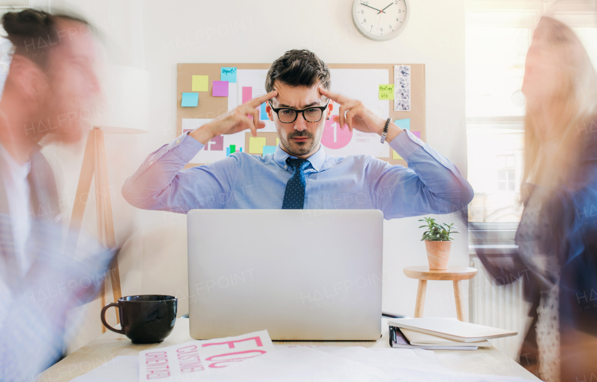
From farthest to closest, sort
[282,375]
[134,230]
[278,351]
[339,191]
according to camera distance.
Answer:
[339,191]
[134,230]
[278,351]
[282,375]

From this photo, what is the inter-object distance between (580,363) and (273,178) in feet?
4.79

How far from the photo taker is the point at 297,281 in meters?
0.75

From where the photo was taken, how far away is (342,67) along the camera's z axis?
8.47ft

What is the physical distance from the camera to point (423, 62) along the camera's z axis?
2.61 meters

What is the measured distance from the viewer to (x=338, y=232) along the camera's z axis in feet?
2.48

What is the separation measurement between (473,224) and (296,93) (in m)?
1.32

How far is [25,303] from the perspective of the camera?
0.55 m

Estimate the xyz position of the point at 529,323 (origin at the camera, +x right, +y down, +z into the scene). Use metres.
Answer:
(0.19, 0.11, 0.35)

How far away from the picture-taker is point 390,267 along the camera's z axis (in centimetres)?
259

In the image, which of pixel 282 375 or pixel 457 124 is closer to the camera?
pixel 282 375

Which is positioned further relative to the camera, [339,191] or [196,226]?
[339,191]

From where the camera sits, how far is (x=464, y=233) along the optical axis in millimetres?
2561

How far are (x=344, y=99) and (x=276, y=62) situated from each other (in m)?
0.39

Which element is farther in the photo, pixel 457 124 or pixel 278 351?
pixel 457 124

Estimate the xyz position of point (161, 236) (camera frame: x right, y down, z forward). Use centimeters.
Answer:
(-82, 27, 251)

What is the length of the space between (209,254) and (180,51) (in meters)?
2.15

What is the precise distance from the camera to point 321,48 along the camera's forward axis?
8.50 feet

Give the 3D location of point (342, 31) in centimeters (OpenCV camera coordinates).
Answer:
(28, -101, 260)

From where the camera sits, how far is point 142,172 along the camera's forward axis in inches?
60.4

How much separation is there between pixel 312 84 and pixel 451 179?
0.63m

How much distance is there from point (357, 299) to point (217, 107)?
2.03 meters

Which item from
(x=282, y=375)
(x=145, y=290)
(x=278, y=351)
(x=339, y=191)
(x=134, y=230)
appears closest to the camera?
(x=282, y=375)
